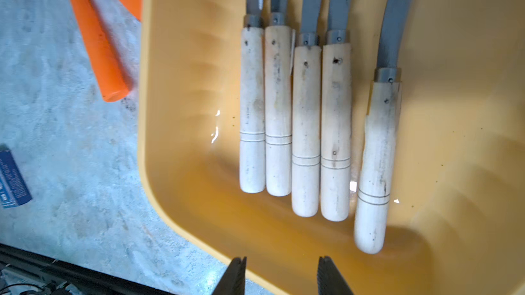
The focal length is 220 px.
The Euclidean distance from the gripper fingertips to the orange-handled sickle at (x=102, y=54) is 0.271 meters.
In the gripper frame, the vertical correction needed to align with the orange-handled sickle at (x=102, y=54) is 0.067 meters up.
